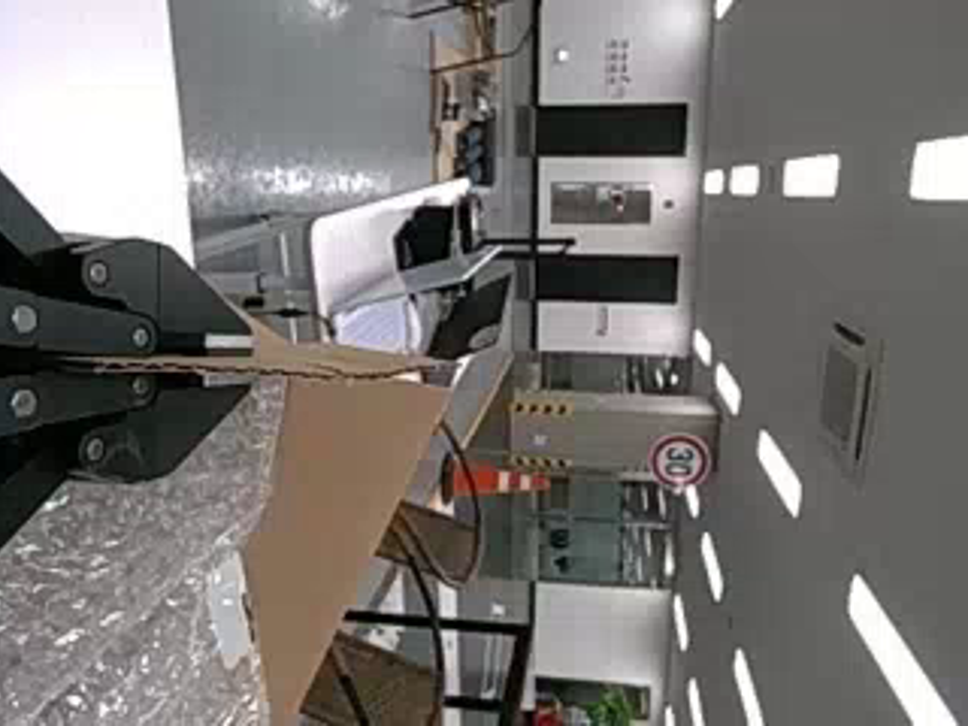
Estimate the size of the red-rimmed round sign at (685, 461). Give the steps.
Actual size ≈ 47.6 cm
Edge pixels: (648, 461), (709, 461)
Apparent size = 709 - 648 = 61 px
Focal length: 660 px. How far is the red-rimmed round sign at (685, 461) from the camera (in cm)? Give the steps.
Distance = focal length * actual size / apparent size = 660 * 47.6 / 61 = 515.0 cm
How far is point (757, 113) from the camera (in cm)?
645.7
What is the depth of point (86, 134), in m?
0.437
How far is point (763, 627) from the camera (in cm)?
572.9
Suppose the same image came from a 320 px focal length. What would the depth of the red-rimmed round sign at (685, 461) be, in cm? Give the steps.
Distance = focal length * actual size / apparent size = 320 * 47.6 / 61 = 249.7 cm
